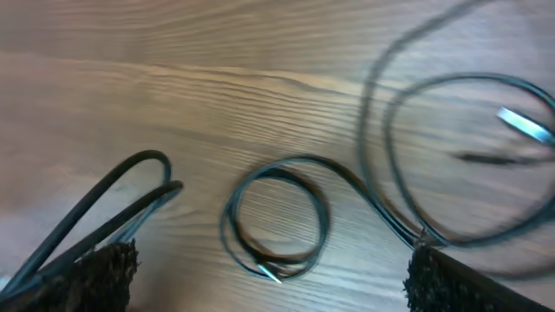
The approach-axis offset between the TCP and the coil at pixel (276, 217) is one hundred sixty-six millimetres.
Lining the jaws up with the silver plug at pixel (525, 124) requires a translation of one hundred seventy-seven millimetres to the right and eight millimetres up.
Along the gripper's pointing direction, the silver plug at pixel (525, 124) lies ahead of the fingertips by one hundred nineteen millimetres.
